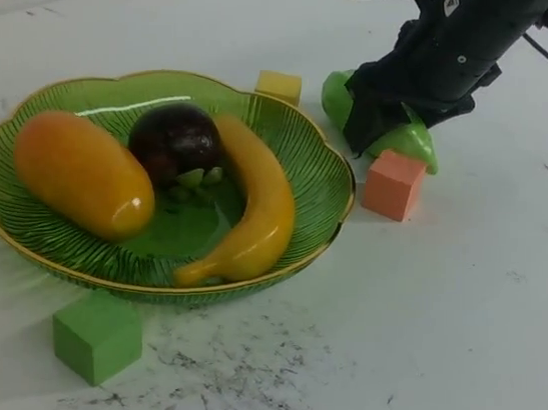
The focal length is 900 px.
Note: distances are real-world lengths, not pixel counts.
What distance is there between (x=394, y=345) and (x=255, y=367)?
8.8cm

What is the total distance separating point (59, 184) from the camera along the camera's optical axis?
1.895 feet

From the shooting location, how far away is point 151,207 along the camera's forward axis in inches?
22.94

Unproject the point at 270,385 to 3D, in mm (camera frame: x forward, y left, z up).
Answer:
(516, 2, -104)

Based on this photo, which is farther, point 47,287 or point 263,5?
point 263,5

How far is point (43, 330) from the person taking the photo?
0.529m

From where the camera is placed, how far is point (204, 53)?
0.813 meters

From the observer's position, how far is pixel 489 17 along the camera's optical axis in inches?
23.58

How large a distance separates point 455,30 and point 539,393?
25.3 cm

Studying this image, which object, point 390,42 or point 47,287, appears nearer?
point 47,287

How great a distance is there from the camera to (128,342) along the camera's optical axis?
50.3 cm

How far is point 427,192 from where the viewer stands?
0.684m

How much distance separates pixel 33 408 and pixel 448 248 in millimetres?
299

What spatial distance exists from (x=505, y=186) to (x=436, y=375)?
0.737ft

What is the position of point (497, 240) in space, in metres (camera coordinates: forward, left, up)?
(0.646, -0.162, -0.026)

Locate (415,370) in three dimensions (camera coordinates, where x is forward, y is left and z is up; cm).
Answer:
(53.5, -8.5, -10.0)

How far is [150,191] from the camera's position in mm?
584

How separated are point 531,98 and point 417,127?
0.678 feet

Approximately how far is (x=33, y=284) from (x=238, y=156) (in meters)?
0.159

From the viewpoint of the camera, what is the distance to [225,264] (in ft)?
1.822

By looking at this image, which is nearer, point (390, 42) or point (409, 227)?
point (409, 227)
